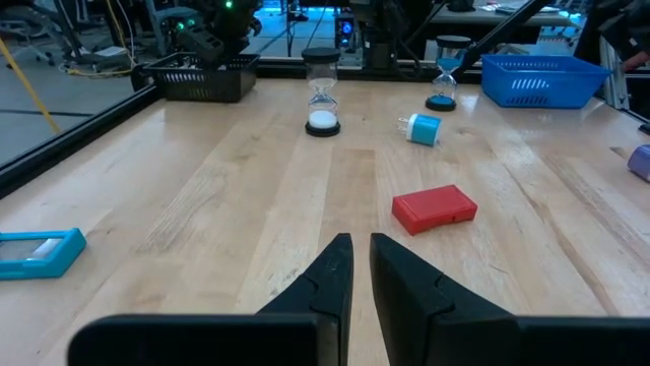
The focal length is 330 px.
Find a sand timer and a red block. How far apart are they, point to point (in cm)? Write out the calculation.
Sand timer: at (321, 57), depth ≈ 37.2 cm
Red block: at (428, 208), depth ≈ 26.5 cm
Gap in the image plane ≈ 18.6 cm
Depth gap = 37.2 - 26.5 = 10.7 cm
Straight-line distance = sqrt(gap in the image plane^2 + depth gap^2) = sqrt(18.6^2 + 10.7^2) = 21.5 cm
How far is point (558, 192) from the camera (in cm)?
31.2
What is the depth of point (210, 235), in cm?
26.3
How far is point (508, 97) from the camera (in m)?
0.488
